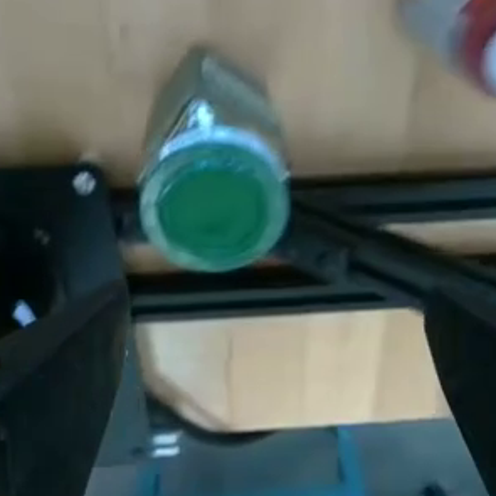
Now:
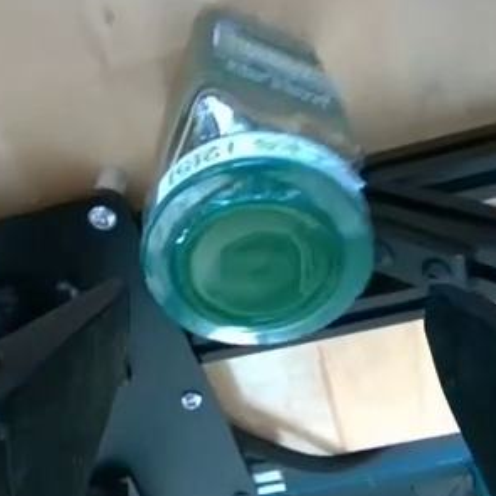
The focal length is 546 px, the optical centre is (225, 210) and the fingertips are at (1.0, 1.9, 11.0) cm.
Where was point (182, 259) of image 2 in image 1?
[167, 203]
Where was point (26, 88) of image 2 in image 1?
[44, 71]
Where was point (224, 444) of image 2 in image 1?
[136, 407]
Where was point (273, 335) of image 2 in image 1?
[214, 264]
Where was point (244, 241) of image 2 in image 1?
[208, 199]
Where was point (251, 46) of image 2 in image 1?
[227, 75]
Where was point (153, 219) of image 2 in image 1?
[151, 173]
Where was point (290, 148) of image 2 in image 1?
[247, 145]
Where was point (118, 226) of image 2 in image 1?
[95, 192]
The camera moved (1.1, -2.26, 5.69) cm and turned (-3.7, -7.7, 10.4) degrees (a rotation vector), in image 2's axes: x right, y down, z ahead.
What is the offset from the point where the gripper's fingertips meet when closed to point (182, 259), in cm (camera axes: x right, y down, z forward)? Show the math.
Same point in image 1: (167, 203)
Lens distortion: small
Without the rotation = (167, 203) rotated by (3.7, 7.7, -10.4) degrees = (237, 172)
Parallax in y = 172 - 259 = -87 px
Pixels from centre = 172 - 210 = -38 px
Depth = (focal length × move down - pixels from centre × move ahead) / parallax = (546 × (-2.26) - (-38) × 5.69) / (-87) = (-1233.96 - (-216.22)) / (-87) = -1017.74 / (-87) = 11.7 cm
Right of the camera = (x - centre x) × depth / focal length = (182 - 225) × 11.7 / 546 = -0.9 cm
Down from the camera = (y - centre y) × depth / focal length = (259 - 210) × 11.7 / 546 = 1.0 cm
From the fingertips = (right, down, depth) - fingertips = (-0.9, 1.0, 11.7) - (1.0, 1.9, 11.0) = (-1.9, -0.9, 0.7) cm
Would the fingertips close on that exact spot? maybe
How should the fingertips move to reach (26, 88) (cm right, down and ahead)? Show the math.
Same point in image 1: (44, 71)
Lens distortion: small
Without the rotation = (44, 71) rotated by (3.7, 7.7, -10.4) degrees = (95, 67)
Parallax in x = 95 - 26 = 69 px
Pixels from centre = 95 - 225 = -130 px
Depth = (focal length × move right - pixels from centre × move ahead) / parallax = (546 × 1.1 - (-130) × 5.69) / 69 = (600.6 - (-739.7)) / 69 = 1340.3 / 69 = 19.4 cm
Right of the camera = (x - centre x) × depth / focal length = (26 - 225) × 19.4 / 546 = -7.1 cm
Down from the camera = (y - centre y) × depth / focal length = (88 - 210) × 19.4 / 546 = -4.3 cm
From the fingertips = (right, down, depth) - fingertips = (-7.1, -4.3, 19.4) - (1.0, 1.9, 11.0) = (-8.1, -6.2, 8.4) cm
Would the fingertips close on that exact spot? no
